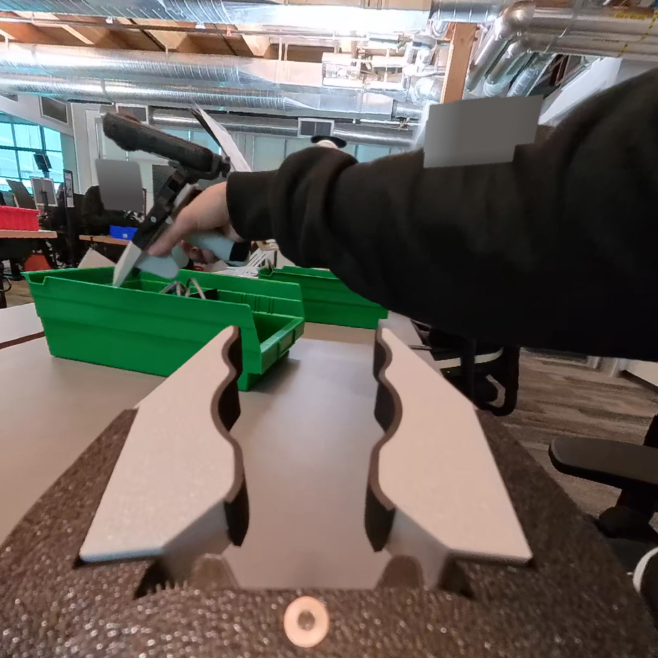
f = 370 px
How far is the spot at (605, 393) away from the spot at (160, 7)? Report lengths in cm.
483.3

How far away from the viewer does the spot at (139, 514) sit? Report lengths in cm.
6.2

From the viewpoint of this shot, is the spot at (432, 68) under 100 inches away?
no

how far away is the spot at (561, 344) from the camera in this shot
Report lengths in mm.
299

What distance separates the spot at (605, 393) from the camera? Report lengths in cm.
290.0

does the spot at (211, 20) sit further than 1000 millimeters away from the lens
yes

